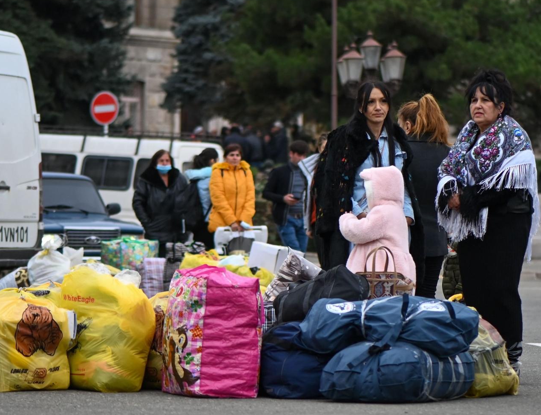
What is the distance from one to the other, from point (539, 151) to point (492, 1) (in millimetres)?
5840

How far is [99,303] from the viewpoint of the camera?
534 inches

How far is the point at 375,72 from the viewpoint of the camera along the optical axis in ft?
133

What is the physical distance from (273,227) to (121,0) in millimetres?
22682

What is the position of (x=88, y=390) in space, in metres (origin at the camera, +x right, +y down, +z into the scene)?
(-1.08, 1.08, 13.22)

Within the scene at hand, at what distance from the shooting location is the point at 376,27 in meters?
50.4

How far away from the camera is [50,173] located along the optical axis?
3046 centimetres

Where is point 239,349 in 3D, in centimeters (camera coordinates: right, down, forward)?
(-17, 79, 1247)

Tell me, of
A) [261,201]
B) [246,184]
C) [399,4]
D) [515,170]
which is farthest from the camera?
[399,4]

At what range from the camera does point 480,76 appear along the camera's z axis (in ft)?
43.9

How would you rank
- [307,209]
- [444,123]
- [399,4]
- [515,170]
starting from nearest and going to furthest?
[515,170]
[444,123]
[307,209]
[399,4]

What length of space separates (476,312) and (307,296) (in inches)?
46.0

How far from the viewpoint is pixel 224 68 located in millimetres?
63556

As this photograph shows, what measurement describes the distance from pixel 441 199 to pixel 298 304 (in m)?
1.13

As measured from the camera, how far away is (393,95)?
46245 millimetres

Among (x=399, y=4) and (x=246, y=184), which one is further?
(x=399, y=4)

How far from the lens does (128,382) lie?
1308 cm

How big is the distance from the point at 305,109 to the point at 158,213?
2752 cm

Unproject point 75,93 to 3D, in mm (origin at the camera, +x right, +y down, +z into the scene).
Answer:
(-5187, -3050, 59412)

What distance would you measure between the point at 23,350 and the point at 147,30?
205ft

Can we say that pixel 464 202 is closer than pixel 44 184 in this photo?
Yes

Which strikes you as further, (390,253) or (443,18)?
(443,18)

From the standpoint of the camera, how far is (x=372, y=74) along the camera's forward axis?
40661 millimetres
